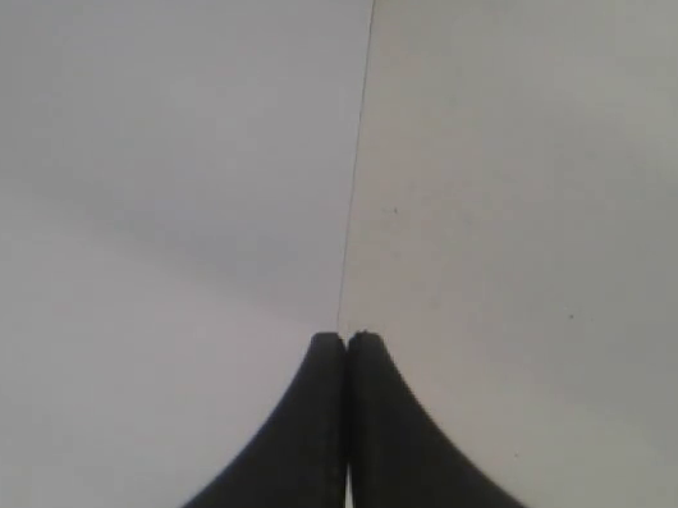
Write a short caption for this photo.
Dark gripper fingers before pale, plain surfaces
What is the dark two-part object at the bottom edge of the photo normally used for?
It is normally used for grasping and holding objects.
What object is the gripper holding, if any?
Nothing visible
Say how far the spot at pixel <118, 339> is from the spot at pixel <583, 479>. Use cm.
14.6 centimeters
How far into the scene is the spot at pixel <502, 237>, counting from the camera? Use cm.
19.5 centimeters
So how far away from us is the point at <133, 164> in this picture? Use cm.
19.1 centimeters
